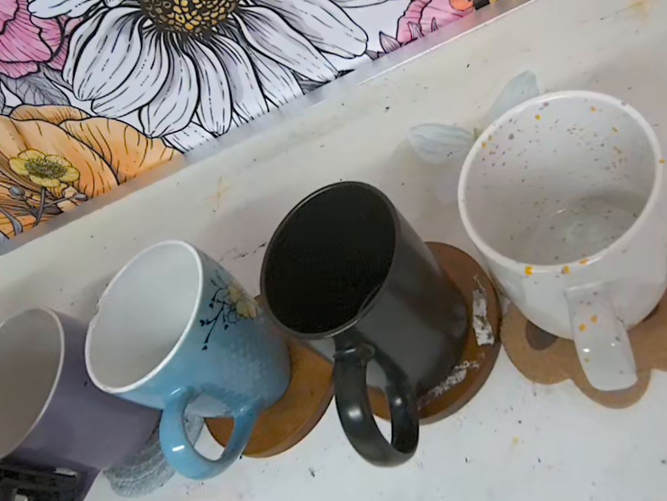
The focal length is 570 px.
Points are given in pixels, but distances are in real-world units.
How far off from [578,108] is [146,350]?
277mm

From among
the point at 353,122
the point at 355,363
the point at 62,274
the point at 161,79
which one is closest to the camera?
the point at 355,363

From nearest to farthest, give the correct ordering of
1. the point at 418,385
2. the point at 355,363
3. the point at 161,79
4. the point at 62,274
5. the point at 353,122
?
1. the point at 355,363
2. the point at 418,385
3. the point at 353,122
4. the point at 161,79
5. the point at 62,274

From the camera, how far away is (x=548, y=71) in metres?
0.398

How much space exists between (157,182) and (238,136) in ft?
0.299

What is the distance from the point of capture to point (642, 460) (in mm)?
265

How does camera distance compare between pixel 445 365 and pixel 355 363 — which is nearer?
pixel 355 363

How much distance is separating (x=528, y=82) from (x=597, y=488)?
26.0 cm

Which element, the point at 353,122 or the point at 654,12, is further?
the point at 353,122

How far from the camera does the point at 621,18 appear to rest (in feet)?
1.259

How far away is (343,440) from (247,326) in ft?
0.296

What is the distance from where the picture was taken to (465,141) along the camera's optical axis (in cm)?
41.2

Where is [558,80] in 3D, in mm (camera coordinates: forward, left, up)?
(389, -163, 114)

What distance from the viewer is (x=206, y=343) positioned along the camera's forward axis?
311mm

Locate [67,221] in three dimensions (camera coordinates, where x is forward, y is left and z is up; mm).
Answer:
(665, 287, 32)

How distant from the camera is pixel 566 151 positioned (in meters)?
0.283

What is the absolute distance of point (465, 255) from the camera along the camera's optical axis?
356 mm

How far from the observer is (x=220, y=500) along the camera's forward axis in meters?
0.389

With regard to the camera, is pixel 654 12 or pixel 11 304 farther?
pixel 11 304

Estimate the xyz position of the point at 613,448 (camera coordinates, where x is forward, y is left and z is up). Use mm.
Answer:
(275, -140, -92)

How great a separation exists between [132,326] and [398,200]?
0.636 feet

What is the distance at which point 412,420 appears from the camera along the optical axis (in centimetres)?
30.5

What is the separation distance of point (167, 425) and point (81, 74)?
372mm
